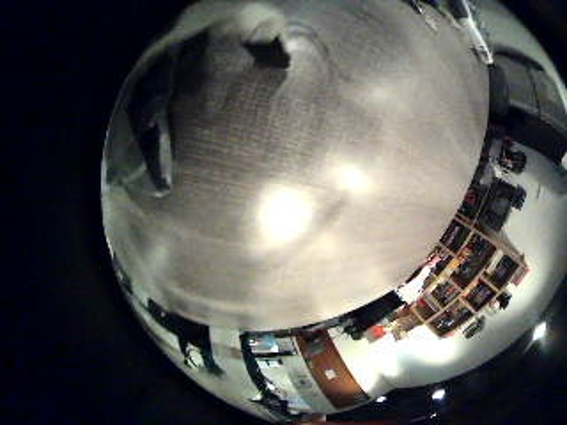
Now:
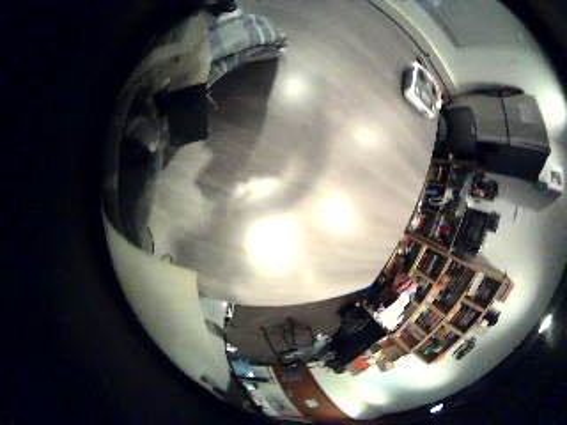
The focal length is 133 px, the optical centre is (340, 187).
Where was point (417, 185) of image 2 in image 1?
[478, 154]
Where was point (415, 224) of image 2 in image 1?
hidden
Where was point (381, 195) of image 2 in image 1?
[449, 174]
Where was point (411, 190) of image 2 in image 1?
[473, 162]
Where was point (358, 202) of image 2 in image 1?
[421, 192]
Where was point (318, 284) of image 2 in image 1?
[345, 304]
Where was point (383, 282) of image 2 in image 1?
hidden
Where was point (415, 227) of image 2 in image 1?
hidden
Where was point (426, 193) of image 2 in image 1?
hidden
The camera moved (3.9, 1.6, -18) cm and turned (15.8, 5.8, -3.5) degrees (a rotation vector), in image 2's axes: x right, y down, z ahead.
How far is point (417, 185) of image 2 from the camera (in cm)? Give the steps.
In image 1: (478, 154)
Lens distortion: too large to triangulate
Depth ≈ 45.6 cm
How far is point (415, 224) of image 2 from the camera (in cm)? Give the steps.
In image 1: hidden, so can't triangulate
Depth ≈ 168.9 cm
